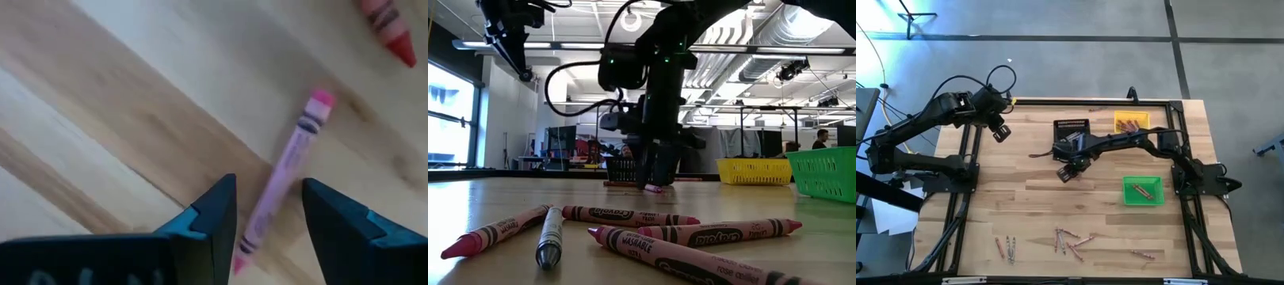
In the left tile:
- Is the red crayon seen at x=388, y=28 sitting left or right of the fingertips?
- Right
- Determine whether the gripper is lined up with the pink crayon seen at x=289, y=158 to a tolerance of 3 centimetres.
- Yes
